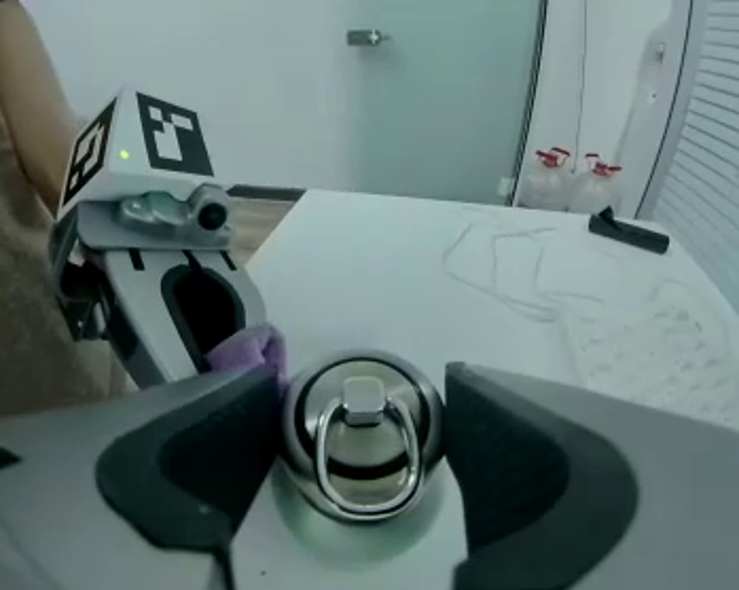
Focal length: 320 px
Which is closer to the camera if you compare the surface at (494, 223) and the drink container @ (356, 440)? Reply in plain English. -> The drink container @ (356, 440) sits closer.
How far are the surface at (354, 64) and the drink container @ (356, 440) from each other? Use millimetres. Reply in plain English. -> It comes to 1662 mm.
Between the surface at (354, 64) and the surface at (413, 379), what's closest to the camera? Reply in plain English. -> The surface at (413, 379) is nearer the lens.
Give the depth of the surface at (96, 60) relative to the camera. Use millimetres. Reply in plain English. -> Close to 1400 mm.
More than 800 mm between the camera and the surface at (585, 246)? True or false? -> False
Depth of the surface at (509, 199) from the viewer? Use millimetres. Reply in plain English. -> I'd say 1532 mm.
